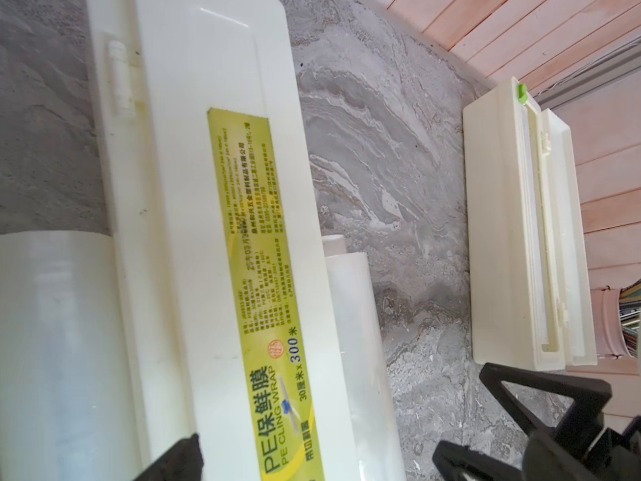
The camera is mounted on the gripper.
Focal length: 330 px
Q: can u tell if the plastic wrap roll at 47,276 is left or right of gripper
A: left
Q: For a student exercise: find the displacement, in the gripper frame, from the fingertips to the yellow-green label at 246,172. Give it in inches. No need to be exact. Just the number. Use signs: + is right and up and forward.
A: (-2, 2, 4)
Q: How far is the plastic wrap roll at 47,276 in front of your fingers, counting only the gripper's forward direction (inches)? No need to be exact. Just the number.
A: 2
